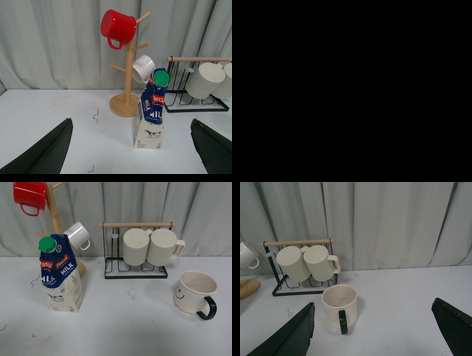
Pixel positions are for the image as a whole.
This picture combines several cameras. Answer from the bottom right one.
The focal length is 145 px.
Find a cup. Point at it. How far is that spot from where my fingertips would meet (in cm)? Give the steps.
Where the fingertips would meet: at (367, 303), depth: about 10.0 cm
Cup: at (330, 312), depth: about 35.3 cm
Ahead = object depth - fingertip depth = 35.3 - 10.0 = 25.3 cm
Right of the fingertips: about -7.0 cm
Down from the fingertips: about 8.0 cm
Distance = sqrt(ahead^2 + right^2 + down^2) = sqrt(25.3^2 + (-7.0)^2 + 8.0^2) = 27.4 cm
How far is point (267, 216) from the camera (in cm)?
49.7
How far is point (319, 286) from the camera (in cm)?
53.8
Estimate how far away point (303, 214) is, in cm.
48.6
